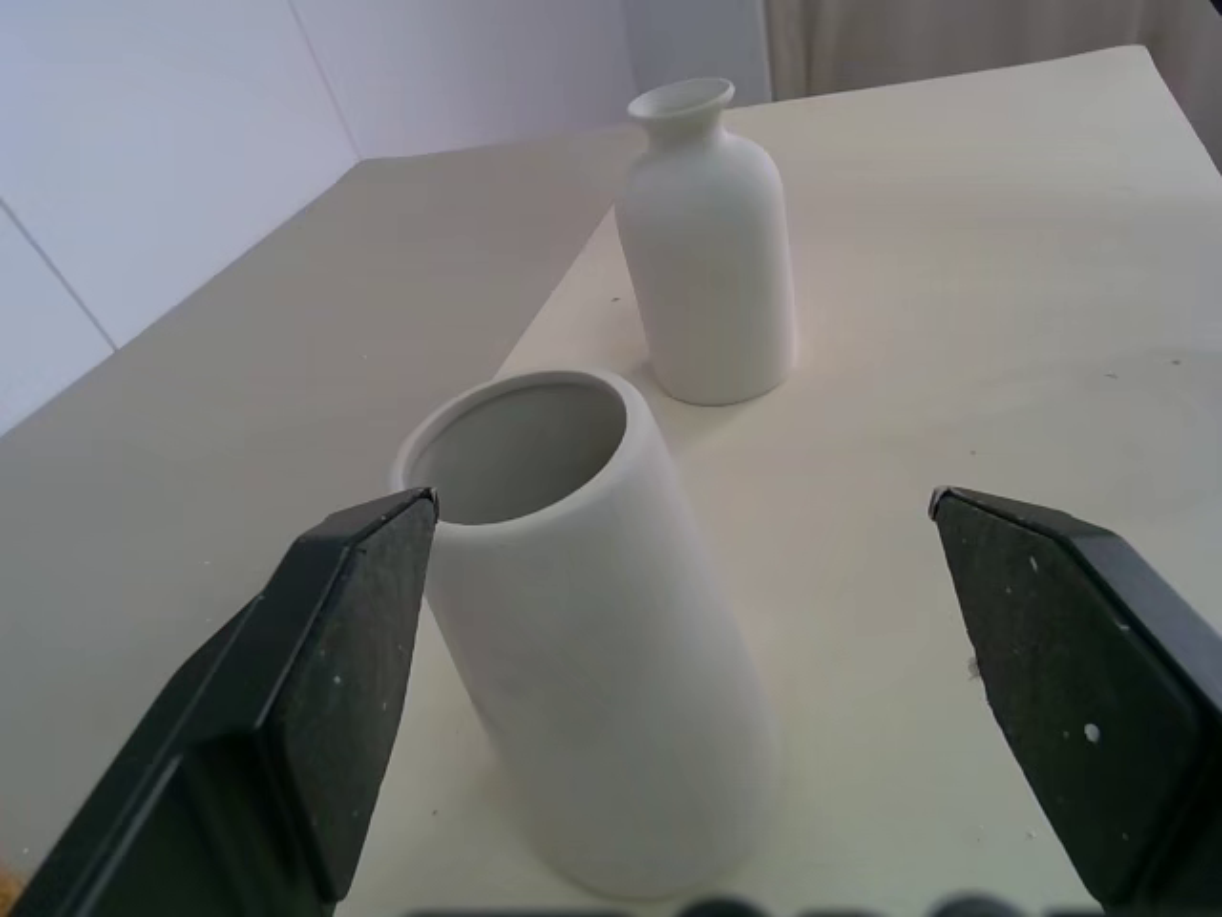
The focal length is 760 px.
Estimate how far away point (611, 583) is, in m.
0.163
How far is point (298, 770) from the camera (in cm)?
6.2
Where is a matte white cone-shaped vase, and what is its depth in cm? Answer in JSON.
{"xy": [583, 631], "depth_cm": 16.3}
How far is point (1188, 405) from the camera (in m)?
0.301
